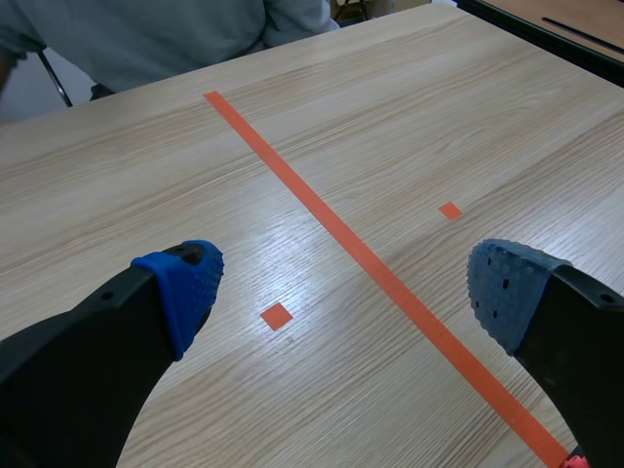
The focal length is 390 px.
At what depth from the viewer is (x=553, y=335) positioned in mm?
85

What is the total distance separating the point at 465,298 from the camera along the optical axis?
1.118 ft

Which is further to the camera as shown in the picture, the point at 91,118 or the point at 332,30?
the point at 332,30

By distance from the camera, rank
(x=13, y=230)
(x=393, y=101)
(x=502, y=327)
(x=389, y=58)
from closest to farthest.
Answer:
(x=502, y=327) → (x=13, y=230) → (x=393, y=101) → (x=389, y=58)

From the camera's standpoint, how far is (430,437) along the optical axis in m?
0.272

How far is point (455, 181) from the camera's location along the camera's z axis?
429mm

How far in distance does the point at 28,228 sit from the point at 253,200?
214 millimetres

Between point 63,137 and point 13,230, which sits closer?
point 13,230

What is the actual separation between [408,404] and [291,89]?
414mm

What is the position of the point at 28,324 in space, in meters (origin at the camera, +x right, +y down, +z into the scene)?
(-0.231, 0.066, 0.305)

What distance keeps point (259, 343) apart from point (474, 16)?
2.453ft

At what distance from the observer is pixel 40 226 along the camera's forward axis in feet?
1.186

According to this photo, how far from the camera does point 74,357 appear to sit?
6.7cm

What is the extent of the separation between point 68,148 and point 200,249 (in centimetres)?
41.8

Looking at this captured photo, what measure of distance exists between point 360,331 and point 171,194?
236 mm

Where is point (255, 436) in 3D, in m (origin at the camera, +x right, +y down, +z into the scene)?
(-0.042, 0.136, 0.267)

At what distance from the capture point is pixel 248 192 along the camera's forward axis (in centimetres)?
40.2

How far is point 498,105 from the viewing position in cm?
52.2

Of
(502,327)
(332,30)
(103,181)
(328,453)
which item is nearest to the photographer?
(502,327)

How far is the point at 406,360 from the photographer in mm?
305

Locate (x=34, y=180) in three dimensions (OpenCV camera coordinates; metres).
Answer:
(-0.293, -0.064, 0.396)

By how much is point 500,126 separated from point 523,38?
12.58 inches

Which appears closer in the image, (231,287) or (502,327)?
(502,327)
